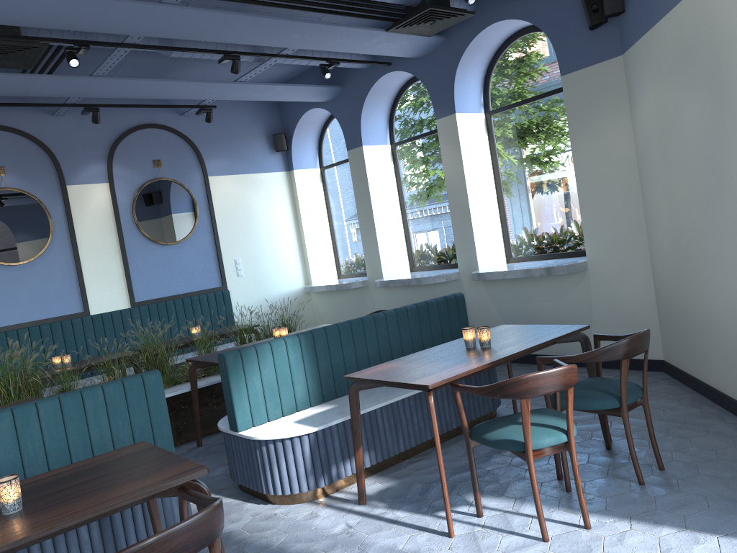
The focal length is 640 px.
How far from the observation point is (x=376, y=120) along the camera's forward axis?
810 centimetres

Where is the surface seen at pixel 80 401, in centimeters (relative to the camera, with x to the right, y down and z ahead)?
(-152, 66, 338)

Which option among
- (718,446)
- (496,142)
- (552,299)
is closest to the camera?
(718,446)

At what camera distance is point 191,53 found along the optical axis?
20.3ft

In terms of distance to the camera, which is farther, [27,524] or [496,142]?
[496,142]

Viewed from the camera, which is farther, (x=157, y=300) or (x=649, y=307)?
(x=157, y=300)

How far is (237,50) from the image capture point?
21.1ft

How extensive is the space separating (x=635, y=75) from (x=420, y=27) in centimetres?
210

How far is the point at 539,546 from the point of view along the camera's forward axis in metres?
2.91

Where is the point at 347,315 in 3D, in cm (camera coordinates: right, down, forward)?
(-29, 54, 880)

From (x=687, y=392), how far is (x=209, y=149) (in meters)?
6.42

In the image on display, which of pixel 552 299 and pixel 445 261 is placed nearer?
pixel 552 299

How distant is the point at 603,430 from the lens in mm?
3911

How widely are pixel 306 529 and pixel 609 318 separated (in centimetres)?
354

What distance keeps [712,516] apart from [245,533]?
237 centimetres

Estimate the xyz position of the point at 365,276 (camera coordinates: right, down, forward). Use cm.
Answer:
(-4, -1, 911)

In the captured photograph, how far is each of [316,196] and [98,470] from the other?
718 cm

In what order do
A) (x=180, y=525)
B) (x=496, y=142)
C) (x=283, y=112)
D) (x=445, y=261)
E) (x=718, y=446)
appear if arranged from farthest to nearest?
(x=283, y=112)
(x=445, y=261)
(x=496, y=142)
(x=718, y=446)
(x=180, y=525)

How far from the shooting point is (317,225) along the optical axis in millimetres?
9456

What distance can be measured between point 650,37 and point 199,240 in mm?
5829

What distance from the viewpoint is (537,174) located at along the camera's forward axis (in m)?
6.68

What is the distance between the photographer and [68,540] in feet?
9.63

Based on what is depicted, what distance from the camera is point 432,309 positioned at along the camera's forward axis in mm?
5050
